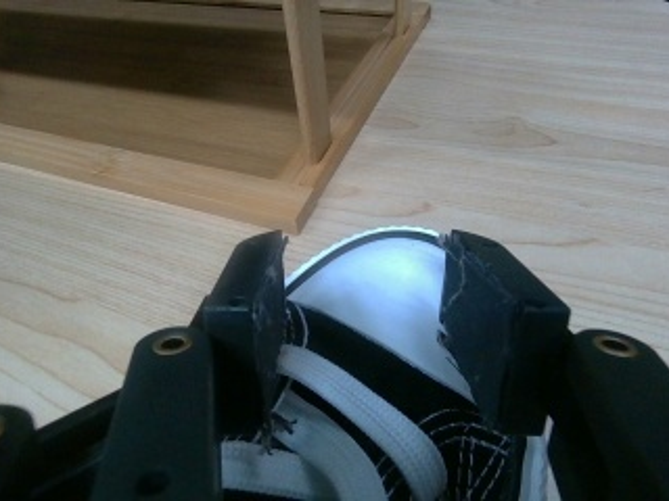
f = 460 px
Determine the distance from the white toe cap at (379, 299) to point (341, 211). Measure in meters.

0.107

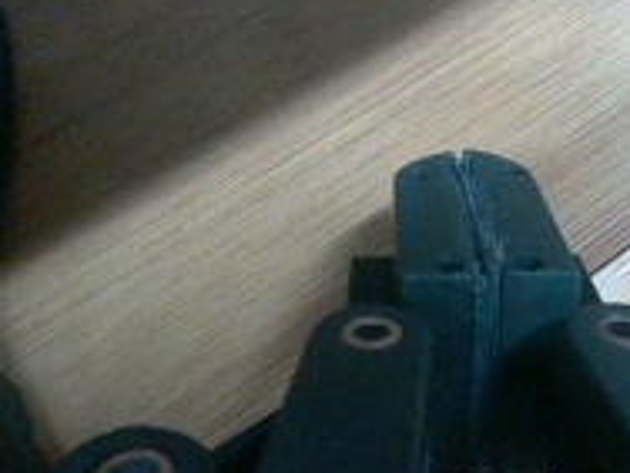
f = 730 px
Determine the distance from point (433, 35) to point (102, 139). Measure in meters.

0.066

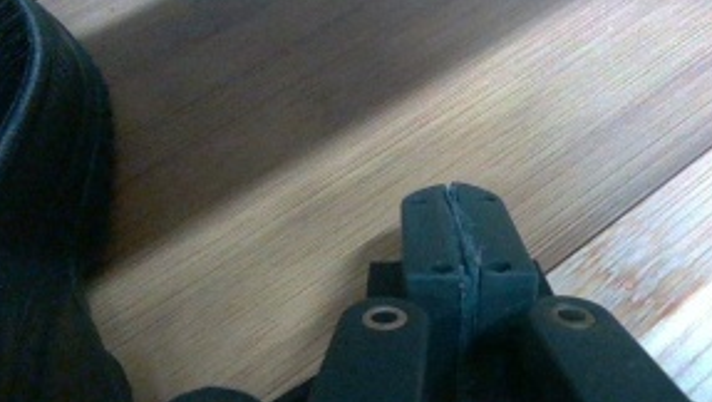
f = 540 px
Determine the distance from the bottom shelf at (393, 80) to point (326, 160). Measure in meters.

0.030

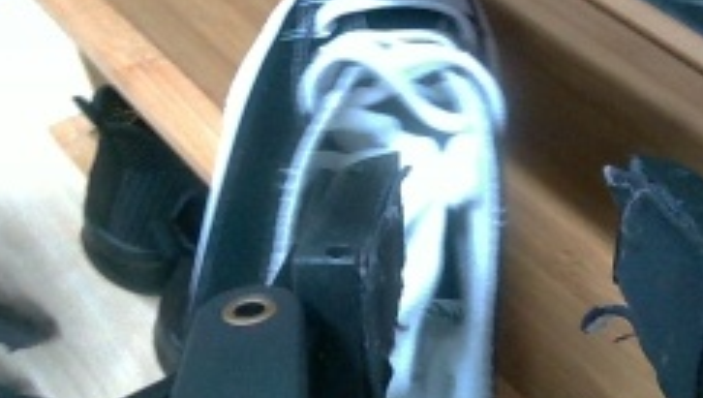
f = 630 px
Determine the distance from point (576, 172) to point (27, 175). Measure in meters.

0.379

